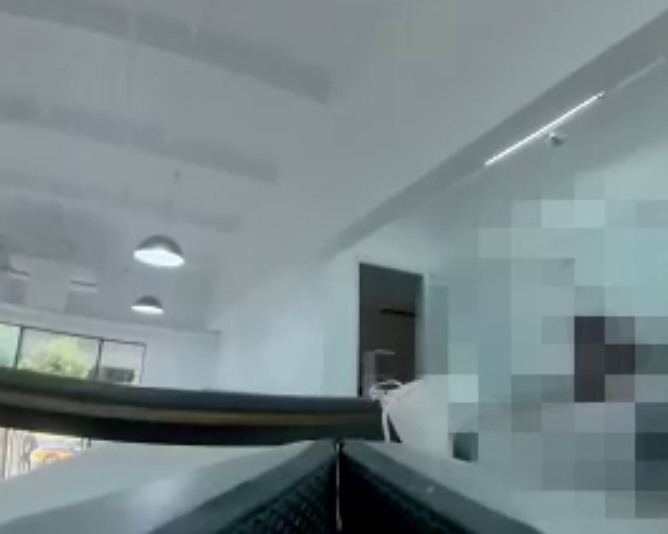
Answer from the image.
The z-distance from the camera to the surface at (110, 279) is 738cm.
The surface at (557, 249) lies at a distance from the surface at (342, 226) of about 255cm.
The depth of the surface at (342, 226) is 359cm.
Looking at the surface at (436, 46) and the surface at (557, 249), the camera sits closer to the surface at (436, 46).
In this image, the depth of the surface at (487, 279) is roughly 493cm.
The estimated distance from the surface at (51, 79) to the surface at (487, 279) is 607cm.
